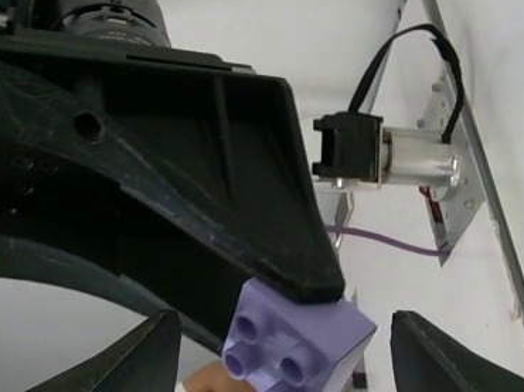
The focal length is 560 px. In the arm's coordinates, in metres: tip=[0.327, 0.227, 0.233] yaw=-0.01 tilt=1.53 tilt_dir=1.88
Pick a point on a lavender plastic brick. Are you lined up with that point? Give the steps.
Lavender plastic brick: pixel (299, 353)
Where the gripper would land if it went straight down: (284, 321)
Offset right in the picture ≈ 0.011 m
Offset up in the picture ≈ -0.011 m
Picture right, in the arm's axes = (cos(yaw), sin(yaw)) = (cos(-0.01), sin(-0.01)) = (1.000, -0.010)
Picture up, in the arm's axes = (-sin(yaw), cos(yaw)) = (0.010, 1.000)
Move = offset right × picture right + offset up × picture up = 0.011 × (1.000, -0.010) + (-0.011) × (0.010, 1.000) = (0.011, -0.011) m
New position = tip + move = (0.327, 0.227) + (0.011, -0.011) = (0.338, 0.216) m
Length of the move = √(0.011² + (-0.011)²) = 0.016 m
Lined up (within 0.02 m)? 0.016 < 0.02, so yes
